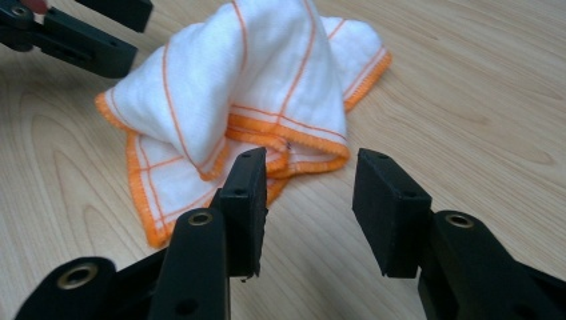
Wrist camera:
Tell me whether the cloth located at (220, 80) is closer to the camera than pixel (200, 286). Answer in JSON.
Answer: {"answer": false}
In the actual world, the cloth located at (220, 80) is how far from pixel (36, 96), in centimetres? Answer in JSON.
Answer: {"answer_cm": 16.2}
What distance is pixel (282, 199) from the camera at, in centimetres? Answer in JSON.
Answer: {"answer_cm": 16.0}
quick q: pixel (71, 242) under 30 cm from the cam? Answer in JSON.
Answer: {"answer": true}
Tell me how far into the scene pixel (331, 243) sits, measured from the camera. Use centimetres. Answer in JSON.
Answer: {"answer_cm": 14.6}
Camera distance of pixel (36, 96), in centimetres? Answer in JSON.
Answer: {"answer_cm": 20.3}
